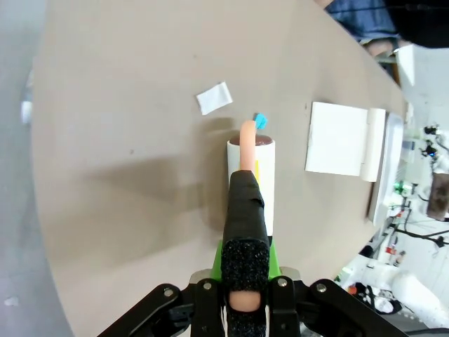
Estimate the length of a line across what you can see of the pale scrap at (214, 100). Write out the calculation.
Actual size ≈ 2.1 cm
Opposite edges: (209, 88), (218, 108)
Apparent size = √((218 - 209)² + (108 - 88)²) = 22 px
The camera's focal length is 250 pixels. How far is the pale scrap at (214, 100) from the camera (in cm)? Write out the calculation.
Depth = focal length · actual size / apparent size = 250 · 2.1 / 22 = 23.9 cm
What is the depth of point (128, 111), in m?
0.178
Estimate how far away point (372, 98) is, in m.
0.553
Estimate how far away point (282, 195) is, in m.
0.336
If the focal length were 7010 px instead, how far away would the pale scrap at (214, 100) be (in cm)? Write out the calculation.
Depth = focal length · actual size / apparent size = 7010 · 2.1 / 22 = 669.1 cm
